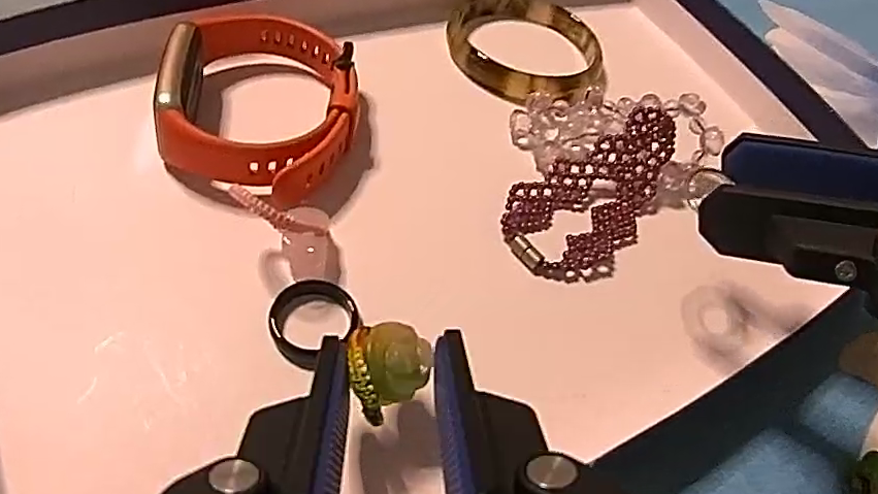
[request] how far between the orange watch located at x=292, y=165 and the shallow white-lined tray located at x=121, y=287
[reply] About 5.6 cm.
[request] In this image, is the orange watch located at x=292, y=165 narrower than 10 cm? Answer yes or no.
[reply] Yes.
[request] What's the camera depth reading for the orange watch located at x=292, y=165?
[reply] About 16.6 cm.
